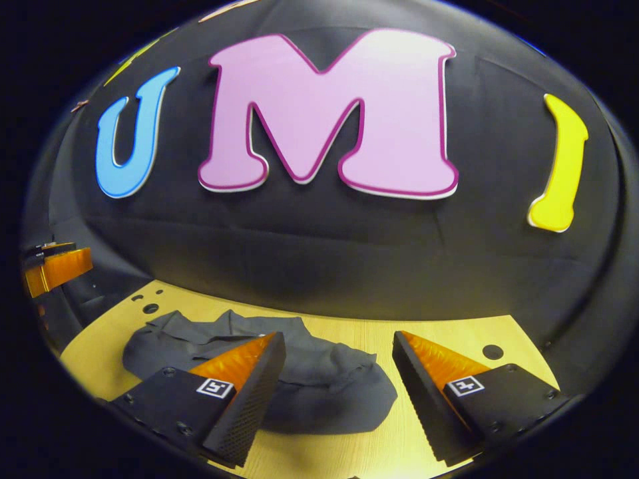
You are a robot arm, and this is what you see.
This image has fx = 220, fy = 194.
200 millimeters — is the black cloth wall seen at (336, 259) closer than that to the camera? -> no
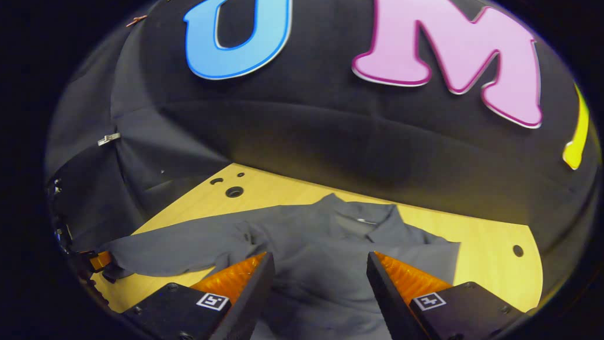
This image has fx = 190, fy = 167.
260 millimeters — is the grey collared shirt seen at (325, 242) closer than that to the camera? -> no
